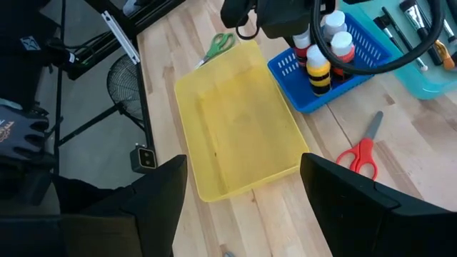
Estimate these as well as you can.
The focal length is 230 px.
Suppose the white cap seen at 341,43 were carried across to the other side of the gripper. Would the gripper then be to the left of it, as the camera sees it?
no
Does a leftward nudge carry the white cap seen at 341,43 away from the centre or toward the centre of the image?
toward the centre
